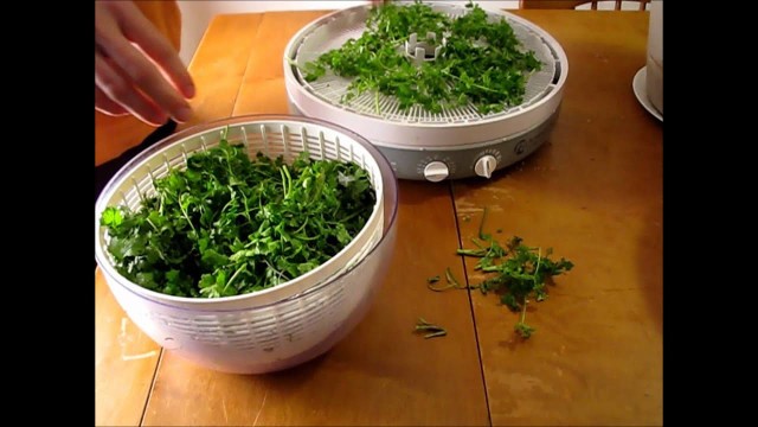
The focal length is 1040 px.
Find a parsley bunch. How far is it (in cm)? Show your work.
Pixel: (238, 223)
Endpoints: (108, 249), (373, 195)
Apparent span = √((373 - 108)² + (249 - 195)²) = 270 px
Real span ≈ 22.6 cm
Distance = focal length · real span / apparent span = 1040 · 22.6 / 270 = 87.1 cm
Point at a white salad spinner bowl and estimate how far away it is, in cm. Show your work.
Pixel: (275, 307)
Endpoints: (128, 314), (396, 193)
Apparent span = √((396 - 128)² + (314 - 193)²) = 294 px
Real span ≈ 23.5 cm
Distance = focal length · real span / apparent span = 1040 · 23.5 / 294 = 83.1 cm
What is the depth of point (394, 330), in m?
0.918
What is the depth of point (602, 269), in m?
0.969
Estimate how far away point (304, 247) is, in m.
0.835
